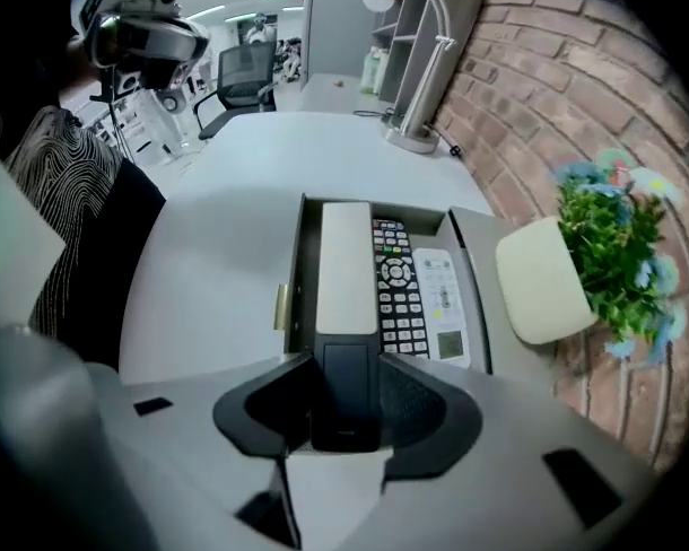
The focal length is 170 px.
Operator: Find a remote control. Give the pixel, then the depth in inches.
Robot: [347, 272], 4 inches
Operator: Find the distance between the point at [347, 351] and the container at pixel [298, 268]. In inches, please. No need to be exact. Reply in plain English.
Robot: That's roughly 3 inches.
